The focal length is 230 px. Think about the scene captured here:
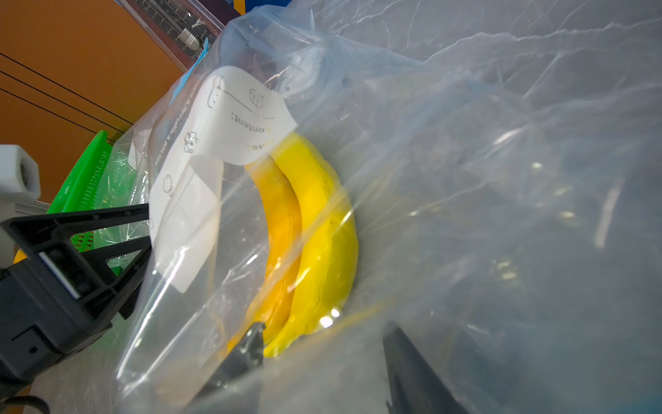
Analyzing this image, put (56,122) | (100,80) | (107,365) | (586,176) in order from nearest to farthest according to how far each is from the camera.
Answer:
1. (586,176)
2. (107,365)
3. (100,80)
4. (56,122)

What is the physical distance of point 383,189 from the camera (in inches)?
6.49

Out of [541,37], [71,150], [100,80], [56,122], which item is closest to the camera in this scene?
[541,37]

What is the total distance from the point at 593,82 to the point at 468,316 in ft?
0.413

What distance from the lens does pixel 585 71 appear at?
120 mm

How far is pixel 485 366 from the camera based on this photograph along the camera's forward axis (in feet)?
0.342

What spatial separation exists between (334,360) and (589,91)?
193 mm

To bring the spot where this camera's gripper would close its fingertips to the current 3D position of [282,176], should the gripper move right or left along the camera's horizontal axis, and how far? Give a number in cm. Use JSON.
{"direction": "left", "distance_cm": 3.0}

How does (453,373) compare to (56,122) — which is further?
(56,122)

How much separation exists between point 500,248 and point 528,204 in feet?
0.080

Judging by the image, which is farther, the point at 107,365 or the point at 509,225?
the point at 107,365

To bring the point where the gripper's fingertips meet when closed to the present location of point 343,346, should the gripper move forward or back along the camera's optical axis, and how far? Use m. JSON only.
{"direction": "forward", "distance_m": 0.048}

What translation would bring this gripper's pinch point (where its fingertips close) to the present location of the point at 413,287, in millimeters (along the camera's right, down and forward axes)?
(50, -5, 37)

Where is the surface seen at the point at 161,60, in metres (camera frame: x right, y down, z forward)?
(-0.312, -0.256, 0.447)

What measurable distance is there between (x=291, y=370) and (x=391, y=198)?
0.423 ft

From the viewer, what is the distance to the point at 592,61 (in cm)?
11.9

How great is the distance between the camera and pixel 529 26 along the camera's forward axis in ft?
0.472

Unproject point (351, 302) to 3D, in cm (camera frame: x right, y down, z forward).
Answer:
(1.8, 6.0, 15.0)

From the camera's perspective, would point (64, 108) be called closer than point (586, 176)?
No

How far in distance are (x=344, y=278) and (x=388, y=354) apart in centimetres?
5.2

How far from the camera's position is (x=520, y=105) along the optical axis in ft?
0.433

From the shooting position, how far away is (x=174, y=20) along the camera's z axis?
26.4cm

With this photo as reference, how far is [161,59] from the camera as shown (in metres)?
0.446

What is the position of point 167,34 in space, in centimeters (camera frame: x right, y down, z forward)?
(-18.6, -18.6, 27.5)

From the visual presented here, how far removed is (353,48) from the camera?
0.241 meters

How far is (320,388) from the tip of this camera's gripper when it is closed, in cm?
7.4

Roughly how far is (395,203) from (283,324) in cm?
9.8
